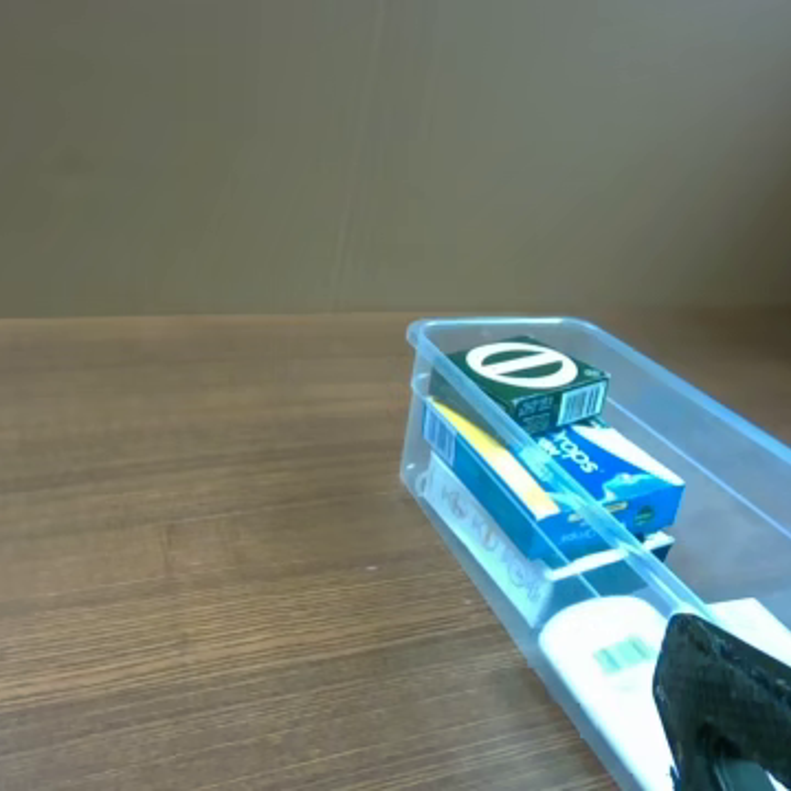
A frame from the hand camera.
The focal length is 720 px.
### from the fingertips, is the green box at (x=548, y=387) under 21 centimeters away
no

